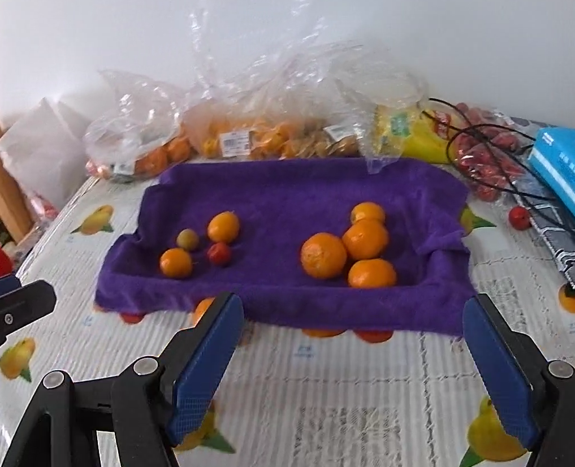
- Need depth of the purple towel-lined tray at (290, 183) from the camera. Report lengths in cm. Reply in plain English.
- Somewhere near 44.3 centimeters.
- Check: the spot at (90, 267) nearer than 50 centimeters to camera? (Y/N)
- Y
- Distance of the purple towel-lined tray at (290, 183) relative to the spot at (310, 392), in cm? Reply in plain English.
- I get 26.7 centimeters.
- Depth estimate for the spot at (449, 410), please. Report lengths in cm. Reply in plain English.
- Its depth is about 21.5 centimeters.
